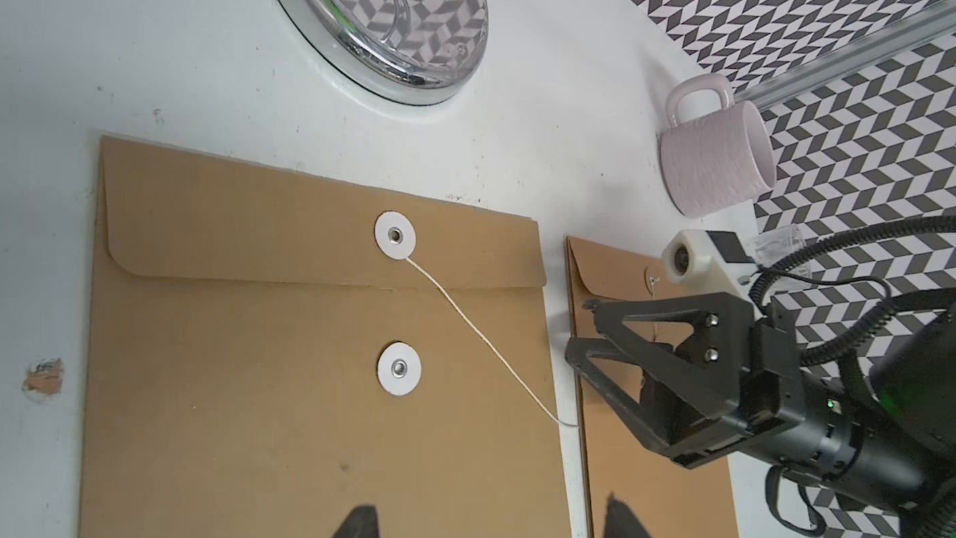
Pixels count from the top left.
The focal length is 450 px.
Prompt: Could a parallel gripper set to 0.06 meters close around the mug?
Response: no

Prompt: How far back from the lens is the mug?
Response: 0.452 meters

